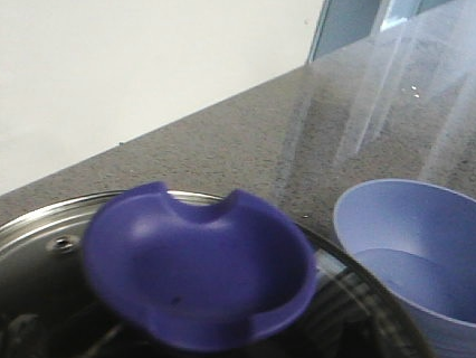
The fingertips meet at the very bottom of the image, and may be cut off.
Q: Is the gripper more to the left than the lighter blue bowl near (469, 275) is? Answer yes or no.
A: yes
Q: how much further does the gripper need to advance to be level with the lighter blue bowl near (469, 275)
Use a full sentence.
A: Looking down the gripper's axis, the fingertips are behind the lighter blue bowl near (469, 275) by 27.4 centimetres.
